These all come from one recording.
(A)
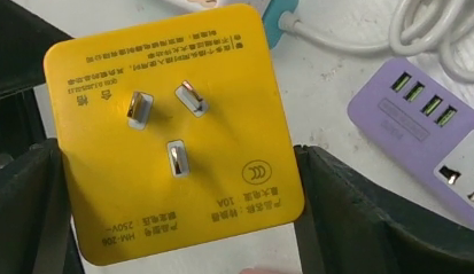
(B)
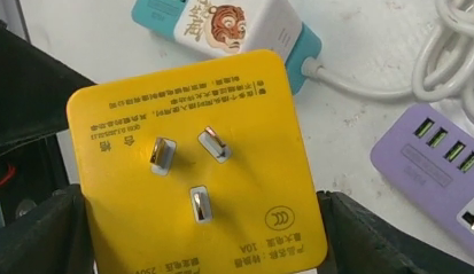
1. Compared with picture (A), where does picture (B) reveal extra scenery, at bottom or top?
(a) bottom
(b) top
b
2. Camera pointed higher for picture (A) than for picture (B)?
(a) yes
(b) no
b
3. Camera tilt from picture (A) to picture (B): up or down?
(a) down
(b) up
b
